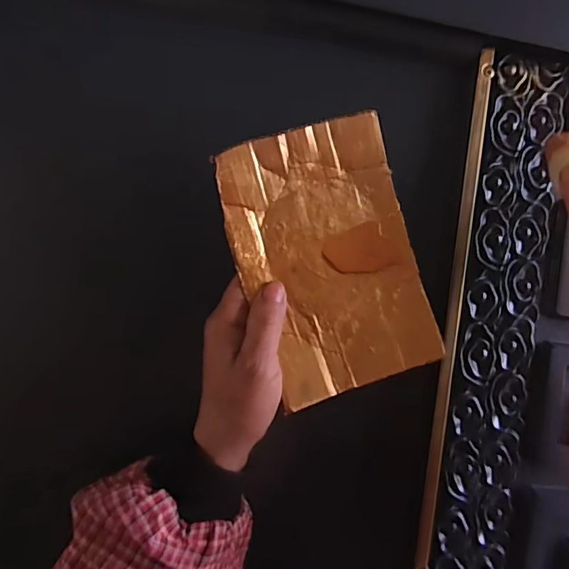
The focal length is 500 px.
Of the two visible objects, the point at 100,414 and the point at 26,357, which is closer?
the point at 26,357

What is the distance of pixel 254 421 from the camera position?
11.80 inches

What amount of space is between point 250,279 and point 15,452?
1.205ft

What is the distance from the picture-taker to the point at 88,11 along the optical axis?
1.322ft

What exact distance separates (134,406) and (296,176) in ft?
1.494

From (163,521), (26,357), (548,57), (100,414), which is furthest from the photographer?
(100,414)

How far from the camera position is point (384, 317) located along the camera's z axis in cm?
32.6

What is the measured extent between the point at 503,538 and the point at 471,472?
58 millimetres

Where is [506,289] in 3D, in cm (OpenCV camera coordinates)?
(17.2, 0.3, 36.9)

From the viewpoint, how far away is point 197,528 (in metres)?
0.300

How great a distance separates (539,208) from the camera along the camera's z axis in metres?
0.367

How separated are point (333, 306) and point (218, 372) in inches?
3.34

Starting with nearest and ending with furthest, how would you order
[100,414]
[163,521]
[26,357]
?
[163,521] < [26,357] < [100,414]

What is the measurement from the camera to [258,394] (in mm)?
294

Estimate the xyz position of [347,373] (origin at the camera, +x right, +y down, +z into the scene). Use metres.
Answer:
(0.042, 0.056, 0.322)

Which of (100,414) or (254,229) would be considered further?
(100,414)

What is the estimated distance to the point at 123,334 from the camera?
63.5cm

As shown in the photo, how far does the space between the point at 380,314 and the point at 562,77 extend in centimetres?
23.9

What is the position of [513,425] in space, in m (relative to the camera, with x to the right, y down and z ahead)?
(0.178, 0.107, 0.373)

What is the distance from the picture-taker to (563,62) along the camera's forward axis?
362mm

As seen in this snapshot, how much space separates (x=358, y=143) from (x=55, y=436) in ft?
1.545

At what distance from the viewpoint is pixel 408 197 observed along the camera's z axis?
47.4 cm

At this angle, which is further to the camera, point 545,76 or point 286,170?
point 545,76
